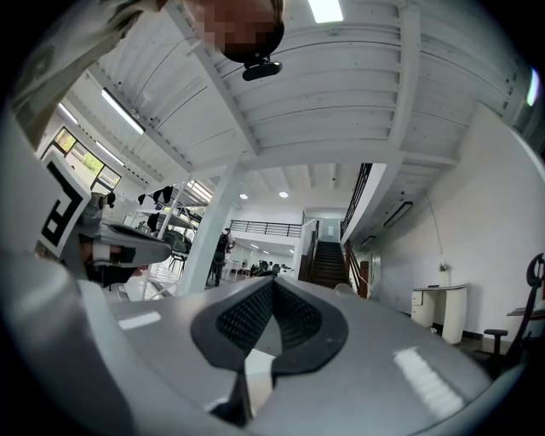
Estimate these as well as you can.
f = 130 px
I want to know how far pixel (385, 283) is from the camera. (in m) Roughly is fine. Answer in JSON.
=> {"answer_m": 3.1}
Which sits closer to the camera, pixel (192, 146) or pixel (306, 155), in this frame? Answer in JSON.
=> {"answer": "pixel (306, 155)"}
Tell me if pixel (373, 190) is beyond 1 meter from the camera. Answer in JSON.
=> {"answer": true}
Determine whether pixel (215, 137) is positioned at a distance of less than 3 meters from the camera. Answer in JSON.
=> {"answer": true}
